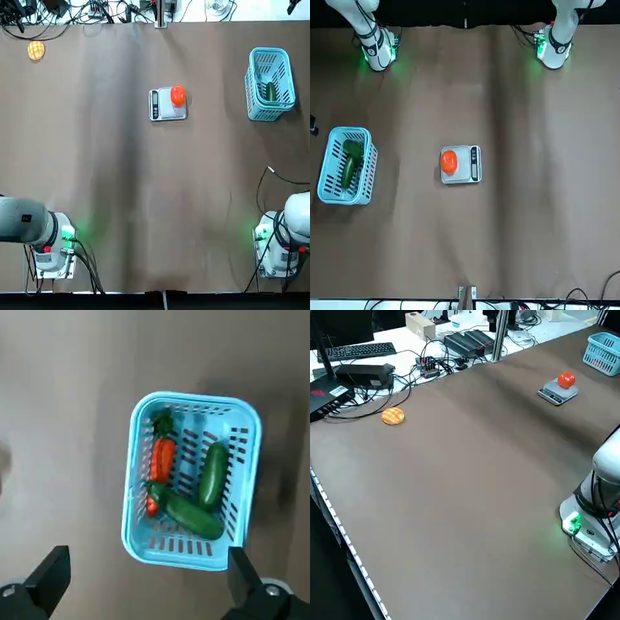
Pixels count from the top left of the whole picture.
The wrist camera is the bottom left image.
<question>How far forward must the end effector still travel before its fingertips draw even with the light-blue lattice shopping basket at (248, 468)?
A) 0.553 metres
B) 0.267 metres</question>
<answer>B) 0.267 metres</answer>
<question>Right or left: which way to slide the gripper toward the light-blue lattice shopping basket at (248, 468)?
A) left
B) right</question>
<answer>B) right</answer>
